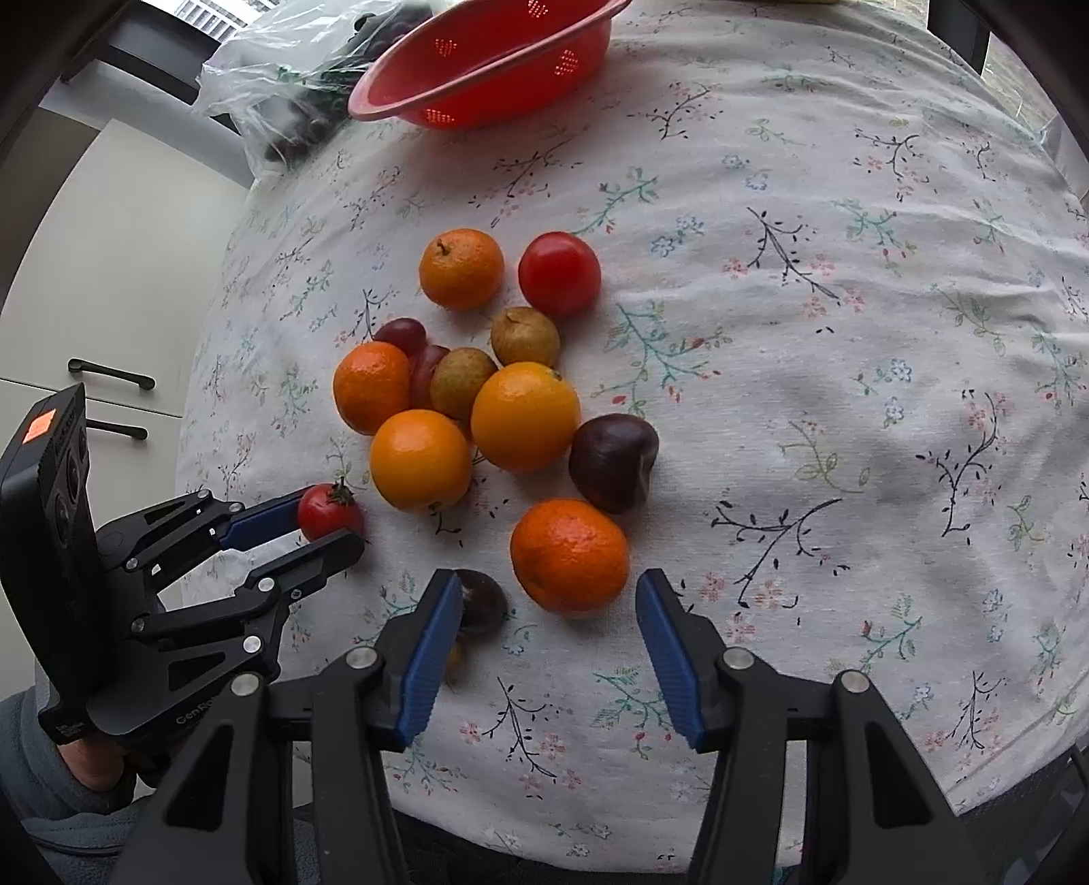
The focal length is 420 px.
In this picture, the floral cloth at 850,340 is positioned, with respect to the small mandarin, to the right.
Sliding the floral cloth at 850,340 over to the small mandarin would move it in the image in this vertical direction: down.
